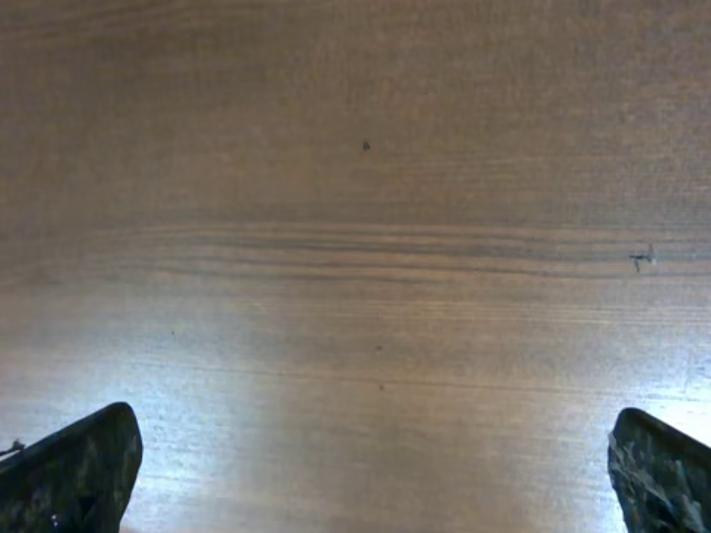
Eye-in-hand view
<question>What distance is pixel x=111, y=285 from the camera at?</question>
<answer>36.4 cm.</answer>
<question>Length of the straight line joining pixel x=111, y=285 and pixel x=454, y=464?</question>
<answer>27.7 cm.</answer>
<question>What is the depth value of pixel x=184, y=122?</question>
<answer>32.4 cm.</answer>
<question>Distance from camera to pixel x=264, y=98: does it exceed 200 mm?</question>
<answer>Yep.</answer>
